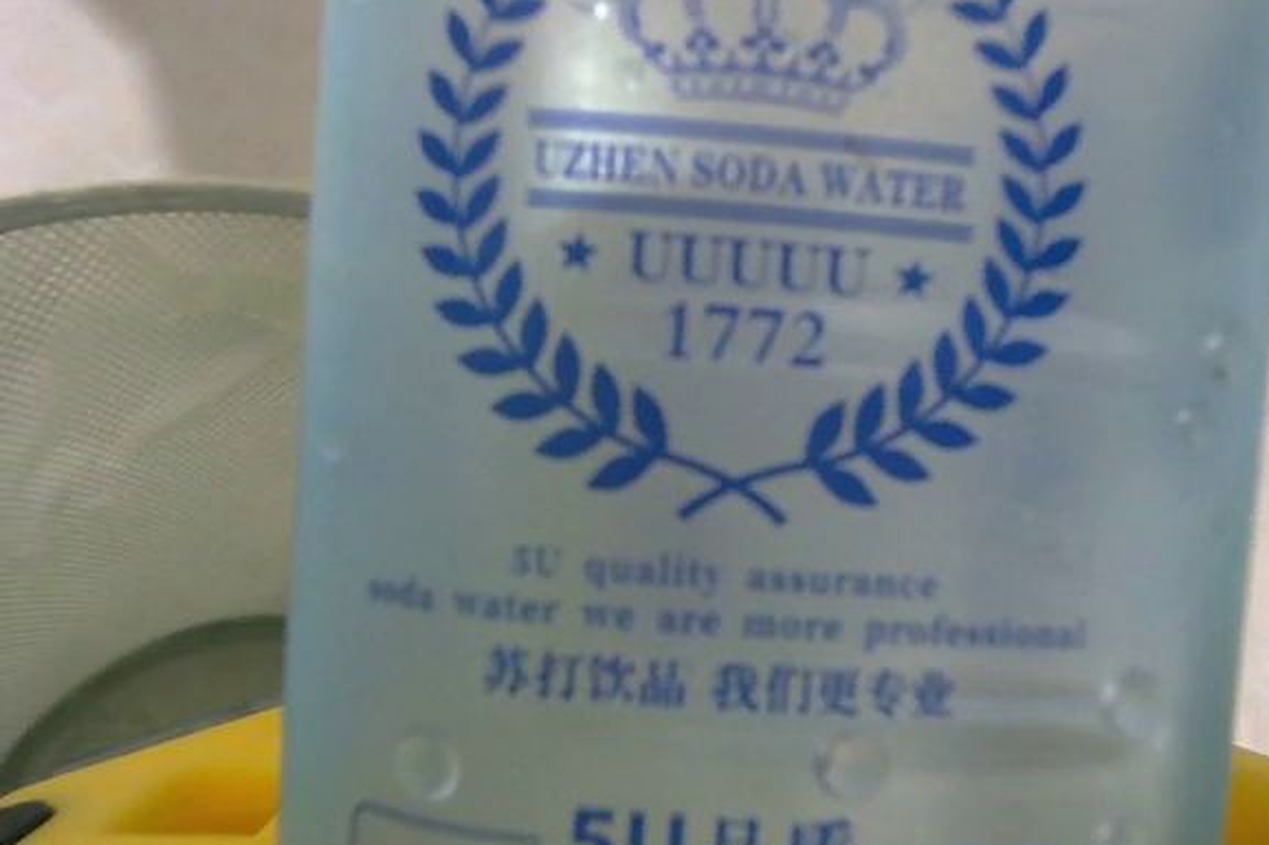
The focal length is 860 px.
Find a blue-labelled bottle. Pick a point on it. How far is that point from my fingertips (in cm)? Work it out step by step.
Where the fingertips would meet: at (709, 720), depth ≈ 9.5 cm
Blue-labelled bottle: at (795, 291), depth ≈ 5.8 cm
Forward = object depth − fingertip depth = 5.8 − 9.5 = -3.7 cm
Right of the fingertips ≈ 0.5 cm
Down from the fingertips ≈ -4.0 cm
Straight-line distance = √(forward² + right² + down²) = √((-3.7)² + 0.5² + (-4.0)²) = 5.5 cm
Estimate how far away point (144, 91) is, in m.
0.403
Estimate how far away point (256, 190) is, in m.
0.240
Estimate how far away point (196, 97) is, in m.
0.415
